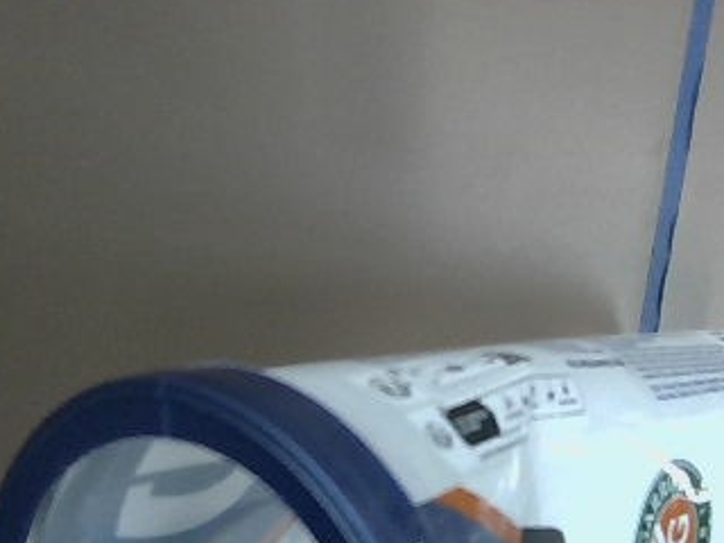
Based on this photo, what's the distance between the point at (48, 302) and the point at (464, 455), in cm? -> 7.9 cm
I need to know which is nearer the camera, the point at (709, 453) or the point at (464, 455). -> The point at (464, 455)
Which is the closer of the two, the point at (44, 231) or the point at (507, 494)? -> The point at (507, 494)
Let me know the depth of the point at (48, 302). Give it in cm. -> 18.4 cm
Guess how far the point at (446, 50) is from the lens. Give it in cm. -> 22.7 cm
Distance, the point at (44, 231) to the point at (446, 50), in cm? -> 9.4 cm
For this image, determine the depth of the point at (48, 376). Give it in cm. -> 18.8 cm
